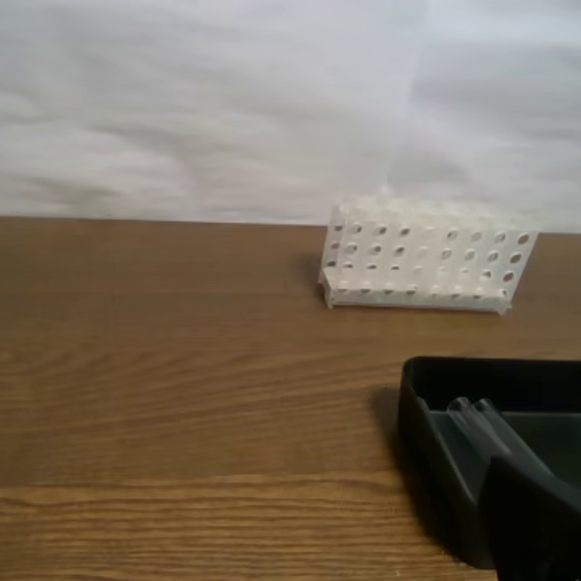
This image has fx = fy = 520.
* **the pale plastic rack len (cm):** 19.1
